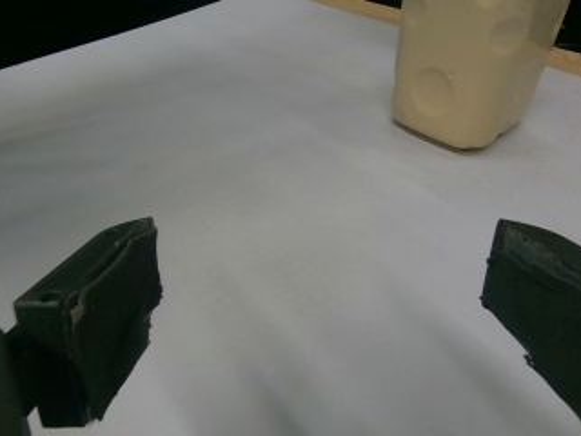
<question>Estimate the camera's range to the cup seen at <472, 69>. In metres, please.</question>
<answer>about 0.240 m</answer>
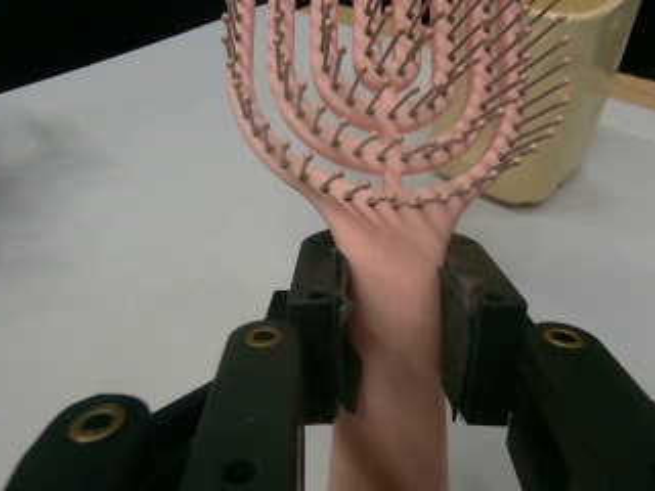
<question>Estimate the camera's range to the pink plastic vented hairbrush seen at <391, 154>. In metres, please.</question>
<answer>about 0.078 m</answer>
